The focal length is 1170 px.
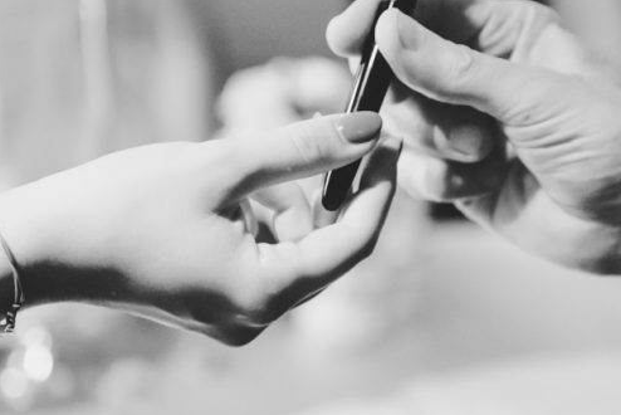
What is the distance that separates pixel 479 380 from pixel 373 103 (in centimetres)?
26

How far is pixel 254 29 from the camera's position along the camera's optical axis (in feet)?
6.63

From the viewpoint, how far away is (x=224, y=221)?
538 mm

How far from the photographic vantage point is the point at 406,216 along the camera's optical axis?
32.2 inches

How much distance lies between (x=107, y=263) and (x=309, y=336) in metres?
0.29

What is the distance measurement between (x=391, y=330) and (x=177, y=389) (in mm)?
151

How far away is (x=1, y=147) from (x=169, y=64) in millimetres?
247

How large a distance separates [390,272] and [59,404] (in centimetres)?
23

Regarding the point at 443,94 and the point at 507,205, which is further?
the point at 507,205

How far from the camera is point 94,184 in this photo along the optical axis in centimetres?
53

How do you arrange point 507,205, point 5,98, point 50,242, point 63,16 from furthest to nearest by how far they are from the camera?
point 5,98
point 63,16
point 507,205
point 50,242

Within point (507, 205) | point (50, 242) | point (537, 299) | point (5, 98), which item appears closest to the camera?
point (50, 242)

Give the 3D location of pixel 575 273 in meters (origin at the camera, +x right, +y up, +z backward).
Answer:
(0.19, -0.05, -0.84)

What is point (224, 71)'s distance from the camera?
5.61ft

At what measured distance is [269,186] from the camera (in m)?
0.58

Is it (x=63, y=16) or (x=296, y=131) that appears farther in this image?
(x=63, y=16)

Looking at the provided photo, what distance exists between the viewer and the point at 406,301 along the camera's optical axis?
818 millimetres

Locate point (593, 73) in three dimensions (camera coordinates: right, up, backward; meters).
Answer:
(0.16, 0.07, -0.64)

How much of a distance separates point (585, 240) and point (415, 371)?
17cm

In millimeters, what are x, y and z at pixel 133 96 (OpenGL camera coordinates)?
(-188, 119, -1259)

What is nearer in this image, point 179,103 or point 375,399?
point 375,399

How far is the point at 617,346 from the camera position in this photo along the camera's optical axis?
776mm

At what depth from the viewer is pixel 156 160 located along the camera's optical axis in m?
0.53
